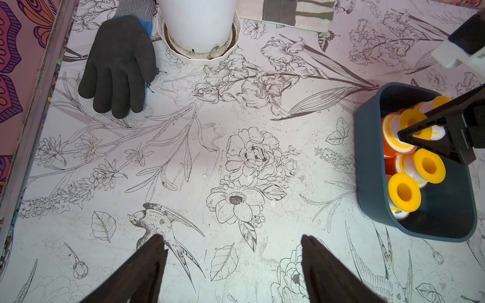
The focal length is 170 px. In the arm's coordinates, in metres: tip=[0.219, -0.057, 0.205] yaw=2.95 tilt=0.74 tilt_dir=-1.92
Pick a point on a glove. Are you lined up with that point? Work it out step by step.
Glove: at (120, 64)
Where the gripper would land if lowered vertically: (218, 213)
Offset right in the image ≈ -0.174 m
Offset up in the image ≈ 0.234 m
Image right, in the arm's axes = (cos(yaw), sin(yaw)) = (cos(2.95), sin(2.95)) = (-0.982, 0.190)
Image up, in the arm's axes = (-sin(yaw), cos(yaw)) = (-0.190, -0.982)
Move = offset right × image right + offset up × image up = -0.174 × (-0.982, 0.190) + 0.234 × (-0.190, -0.982) = (0.126, -0.263) m
New position = tip + move = (0.219, -0.057) + (0.126, -0.263) = (0.345, -0.320) m
Length of the move = √(0.126² + (-0.263)²) = 0.292 m
Lined up (within 0.02 m)? 0.292 ≥ 0.02, so no
